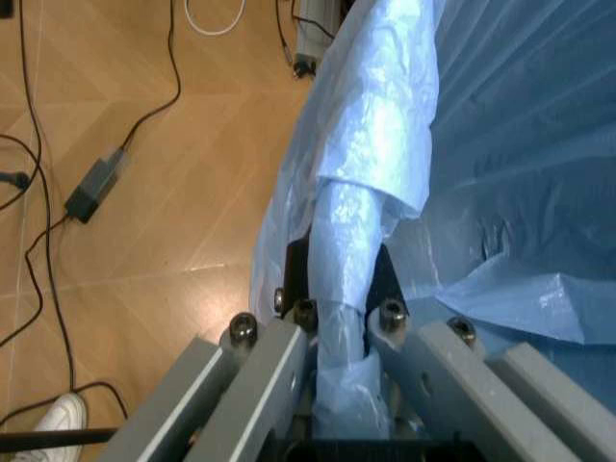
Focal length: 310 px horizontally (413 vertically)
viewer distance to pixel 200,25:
990 mm
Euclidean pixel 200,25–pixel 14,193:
624 mm
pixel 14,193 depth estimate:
803 mm
